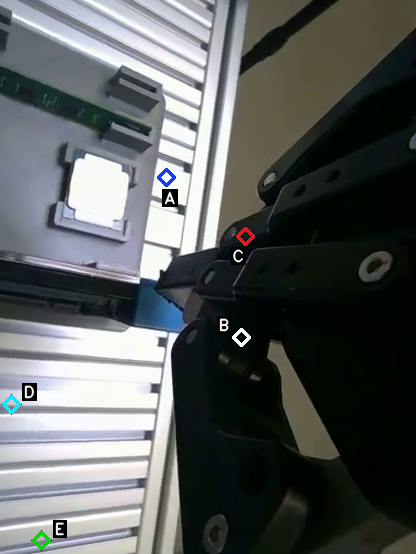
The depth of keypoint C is 117 mm.
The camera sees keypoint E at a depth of 294 mm.
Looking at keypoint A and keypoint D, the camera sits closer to keypoint D.
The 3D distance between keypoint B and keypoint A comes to 275 mm.
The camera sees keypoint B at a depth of 110 mm.
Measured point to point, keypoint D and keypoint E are 111 mm apart.
